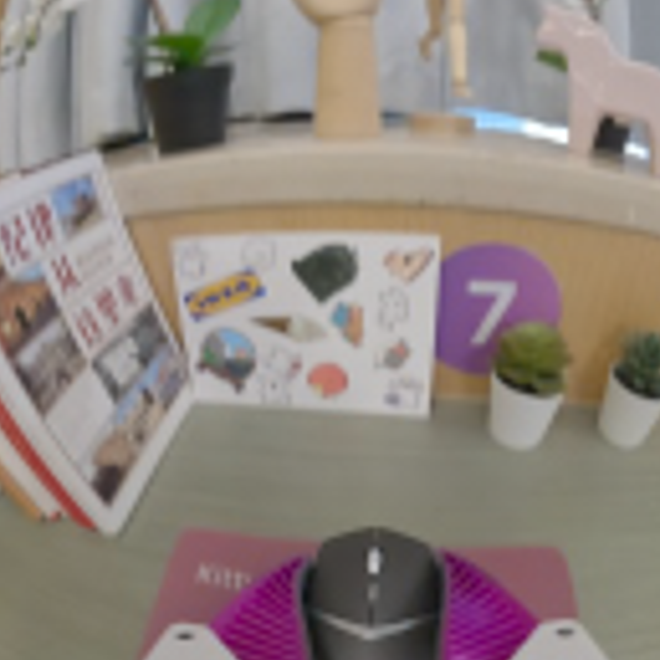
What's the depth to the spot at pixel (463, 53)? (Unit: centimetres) 34.2 cm
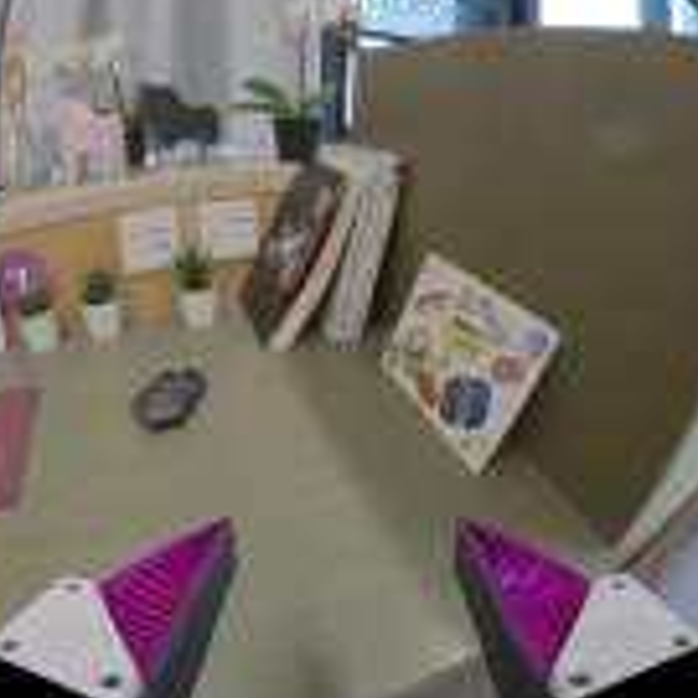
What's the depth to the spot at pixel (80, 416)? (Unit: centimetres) 44.5 cm
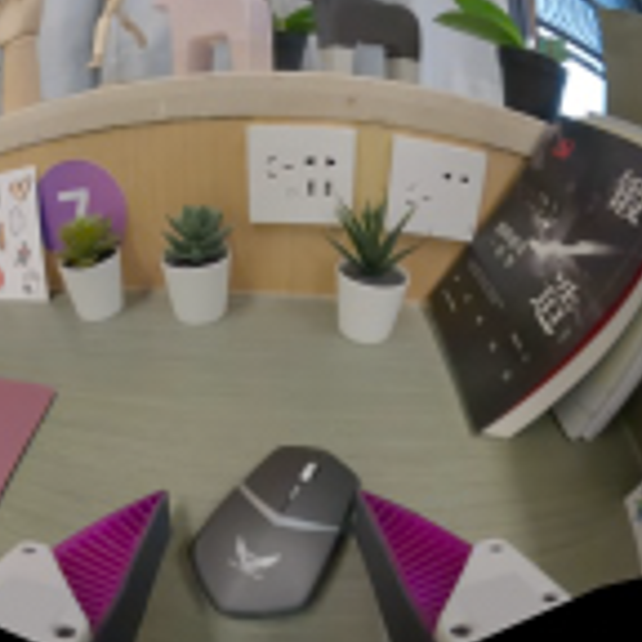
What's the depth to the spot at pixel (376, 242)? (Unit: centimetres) 30.2 cm
